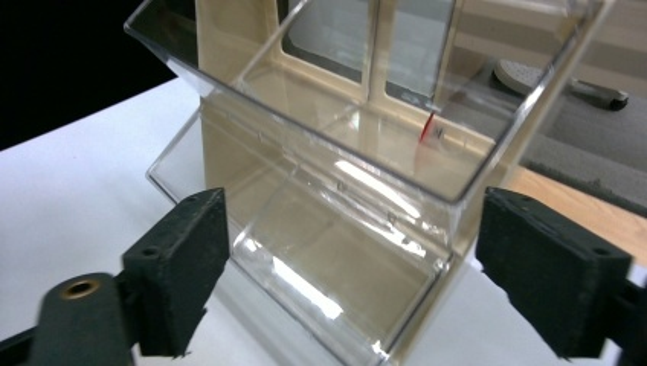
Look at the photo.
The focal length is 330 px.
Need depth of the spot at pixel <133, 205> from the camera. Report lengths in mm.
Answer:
389 mm.
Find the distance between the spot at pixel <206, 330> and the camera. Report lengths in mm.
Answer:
286 mm.
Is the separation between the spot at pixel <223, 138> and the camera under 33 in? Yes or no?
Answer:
Yes.
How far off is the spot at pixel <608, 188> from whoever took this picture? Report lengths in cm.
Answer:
124.3 cm.
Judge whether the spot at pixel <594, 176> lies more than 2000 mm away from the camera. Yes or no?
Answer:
No.
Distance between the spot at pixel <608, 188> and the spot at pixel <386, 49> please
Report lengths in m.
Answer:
1.435 m.
